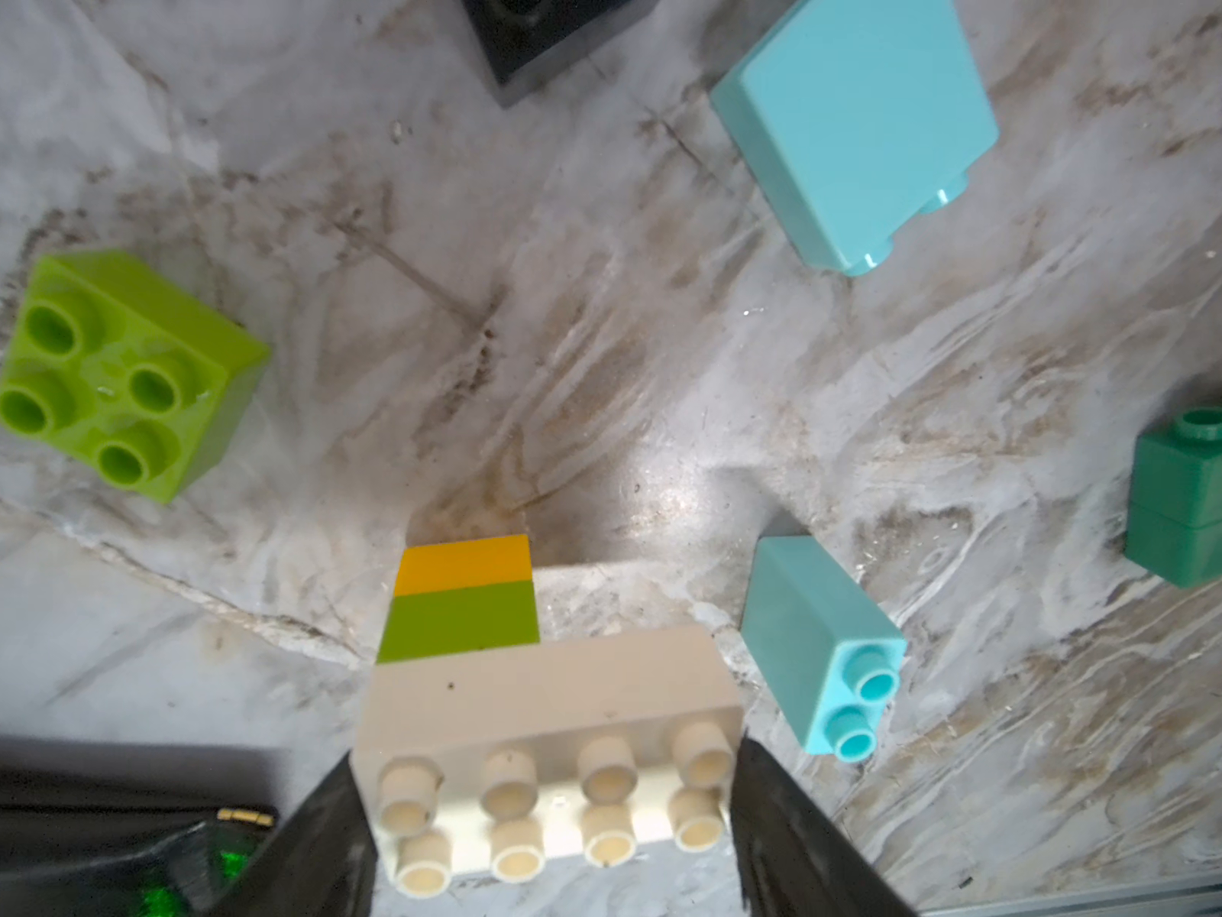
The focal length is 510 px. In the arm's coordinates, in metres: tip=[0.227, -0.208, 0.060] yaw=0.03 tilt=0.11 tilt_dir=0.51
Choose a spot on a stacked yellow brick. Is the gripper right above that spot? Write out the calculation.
Stacked yellow brick: pixel (463, 564)
Spot straight below the gripper: (557, 767)
Gap right in the picture ≈ -0.017 m
Gap up in the picture ≈ 0.019 m
Picture right, in the arm's axes = (cos(yaw), sin(yaw)) = (cos(0.03), sin(0.03)) = (1.000, 0.030)
Picture up, in the arm's axes = (-sin(yaw), cos(yaw)) = (-0.030, 1.000)
Move = gap right * picture right + gap up * picture up = -0.017 * (1.000, 0.030) + 0.019 * (-0.030, 1.000) = (-0.018, 0.018) m
Target = tip + move = (0.227, -0.208) + (-0.018, 0.018) = (0.209, -0.190) m
Distance to move = sqrt((-0.018)^2 + 0.018^2) = 0.025 m
Lined up (within 0.02 m)? 0.025 >= 0.02, so no
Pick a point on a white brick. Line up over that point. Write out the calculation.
White brick: pixel (547, 698)
Spot straight below the gripper: (557, 767)
Gap right in the picture ≈ -0.001 m
Gap up in the picture ≈ 0.018 m
Picture right, in the arm's axes = (cos(yaw), sin(yaw)) = (cos(0.03), sin(0.03)) = (1.000, 0.030)
Picture up, in the arm's axes = (-sin(yaw), cos(yaw)) = (-0.030, 1.000)
Move = gap right * picture right + gap up * picture up = -0.001 * (1.000, 0.030) + 0.018 * (-0.030, 1.000) = (-0.002, 0.018) m
Target = tip + move = (0.227, -0.208) + (-0.002, 0.018) = (0.225, -0.190) m
Distance to move = sqrt((-0.002)^2 + 0.018^2) = 0.018 m
Lined up already (within 0.02 m)? 0.018 < 0.02, so yes
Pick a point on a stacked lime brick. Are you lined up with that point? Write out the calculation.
Stacked lime brick: pixel (458, 620)
Spot straight below the gripper: (557, 767)
Gap right in the picture ≈ -0.017 m
Gap up in the picture ≈ 0.018 m
Picture right, in the arm's axes = (cos(yaw), sin(yaw)) = (cos(0.03), sin(0.03)) = (1.000, 0.030)
Picture up, in the arm's axes = (-sin(yaw), cos(yaw)) = (-0.030, 1.000)
Move = gap right * picture right + gap up * picture up = -0.017 * (1.000, 0.030) + 0.018 * (-0.030, 1.000) = (-0.018, 0.017) m
Target = tip + move = (0.227, -0.208) + (-0.018, 0.017) = (0.209, -0.191) m
Distance to move = sqrt((-0.018)^2 + 0.017^2) = 0.025 m
Lined up (within 0.02 m)? 0.025 >= 0.02, so no
